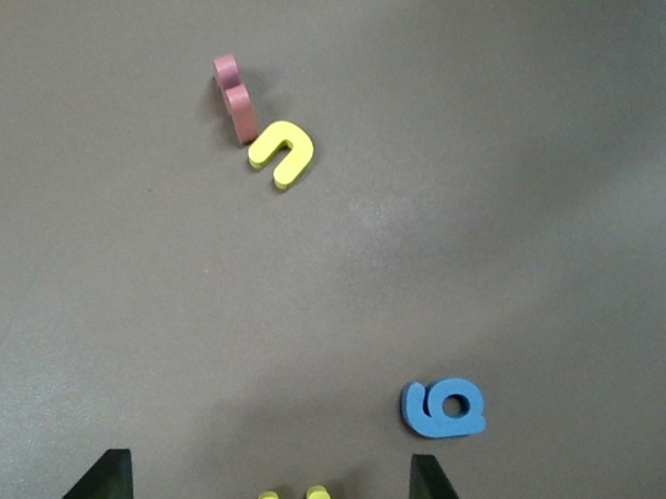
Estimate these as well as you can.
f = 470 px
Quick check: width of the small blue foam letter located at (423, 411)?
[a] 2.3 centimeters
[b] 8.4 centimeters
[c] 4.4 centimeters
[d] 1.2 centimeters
[a] 2.3 centimeters

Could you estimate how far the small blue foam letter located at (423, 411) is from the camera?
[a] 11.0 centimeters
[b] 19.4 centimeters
[b] 19.4 centimeters

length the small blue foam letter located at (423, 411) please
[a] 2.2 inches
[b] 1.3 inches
[b] 1.3 inches

